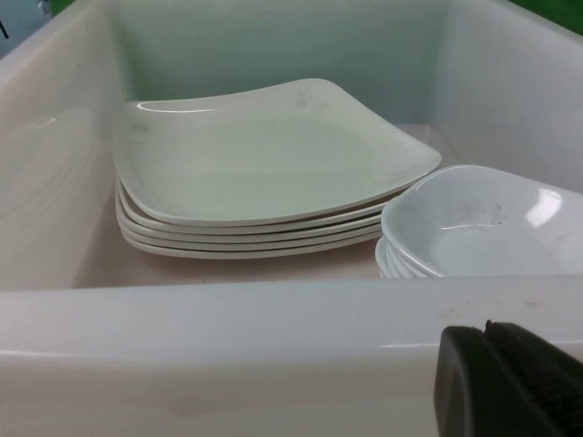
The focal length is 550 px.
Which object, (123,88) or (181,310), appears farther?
(123,88)

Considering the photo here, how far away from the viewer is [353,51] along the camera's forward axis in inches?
22.84

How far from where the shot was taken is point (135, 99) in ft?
1.935

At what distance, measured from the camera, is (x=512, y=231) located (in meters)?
0.344

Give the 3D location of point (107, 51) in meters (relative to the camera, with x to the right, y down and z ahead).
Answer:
(-0.173, -0.157, 0.516)

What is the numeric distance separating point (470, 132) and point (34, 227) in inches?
15.12

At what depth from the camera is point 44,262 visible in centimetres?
34.1

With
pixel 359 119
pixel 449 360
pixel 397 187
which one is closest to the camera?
pixel 449 360

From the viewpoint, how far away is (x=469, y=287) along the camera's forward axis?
0.150 meters

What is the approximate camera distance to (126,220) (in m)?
0.374

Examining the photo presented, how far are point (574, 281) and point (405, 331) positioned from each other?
5.5cm

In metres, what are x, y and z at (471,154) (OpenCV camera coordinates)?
(0.167, -0.060, 0.517)

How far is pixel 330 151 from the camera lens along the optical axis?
18.83 inches

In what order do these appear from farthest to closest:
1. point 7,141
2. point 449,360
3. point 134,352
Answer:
1. point 7,141
2. point 134,352
3. point 449,360

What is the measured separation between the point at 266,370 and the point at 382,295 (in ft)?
0.122

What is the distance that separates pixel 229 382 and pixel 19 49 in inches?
12.38

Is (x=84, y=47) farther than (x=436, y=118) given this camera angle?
No

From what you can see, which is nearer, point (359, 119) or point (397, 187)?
point (397, 187)

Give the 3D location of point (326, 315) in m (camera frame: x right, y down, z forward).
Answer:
(0.009, 0.026, 0.143)

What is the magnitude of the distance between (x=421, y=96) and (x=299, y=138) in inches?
7.32

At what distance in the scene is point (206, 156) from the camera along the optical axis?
47.6 cm

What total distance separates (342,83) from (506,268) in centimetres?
33.4

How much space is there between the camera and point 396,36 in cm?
57.2
